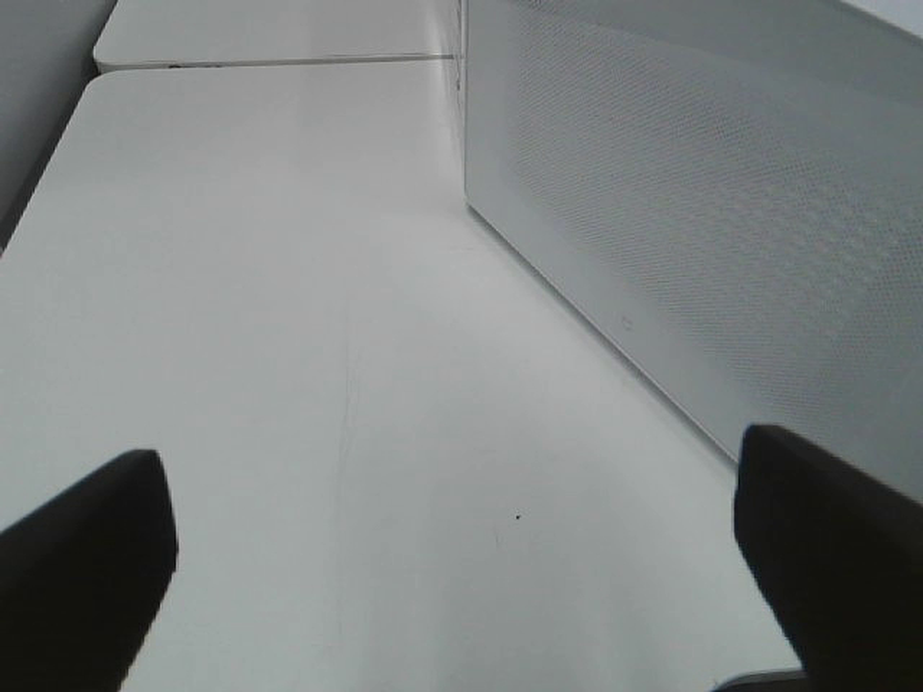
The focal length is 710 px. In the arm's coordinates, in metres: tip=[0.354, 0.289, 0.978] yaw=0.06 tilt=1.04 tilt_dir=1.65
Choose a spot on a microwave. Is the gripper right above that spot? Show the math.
Microwave: at (692, 189)
Where the gripper would land: below the image
Gap right in the image ≈ 0.111 m
Gap up in the image ≈ 0.210 m
Image right, in the arm's axes = (cos(yaw), sin(yaw)) = (cos(0.06), sin(0.06)) = (0.998, 0.060)
Image up, in the arm's axes = (-sin(yaw), cos(yaw)) = (-0.060, 0.998)
Move = gap right · image right + gap up · image up = 0.111 · (0.998, 0.060) + 0.210 · (-0.060, 0.998) = (0.098, 0.216) m
Target = tip + move = (0.354, 0.289) + (0.098, 0.216) = (0.452, 0.505) m
Distance to move = √(0.098² + 0.216²) = 0.237 m
Lined up (within 0.02 m)? 0.237 ≥ 0.02, so no
